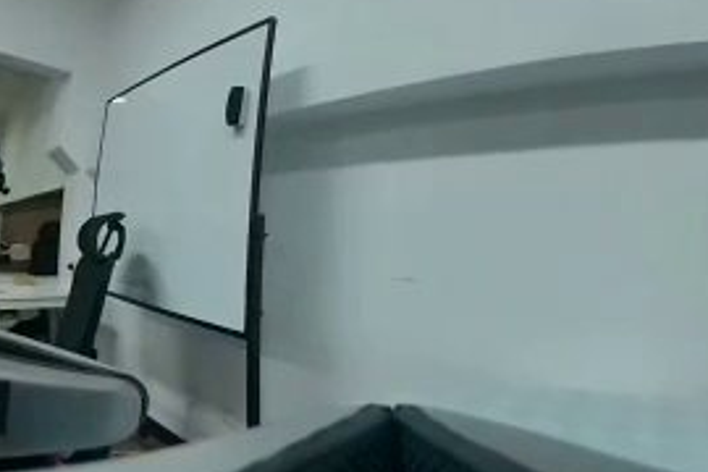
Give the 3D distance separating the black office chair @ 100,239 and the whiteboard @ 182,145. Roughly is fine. 42 cm
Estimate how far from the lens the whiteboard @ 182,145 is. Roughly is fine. 121 cm
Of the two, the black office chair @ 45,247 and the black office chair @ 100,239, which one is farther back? the black office chair @ 45,247
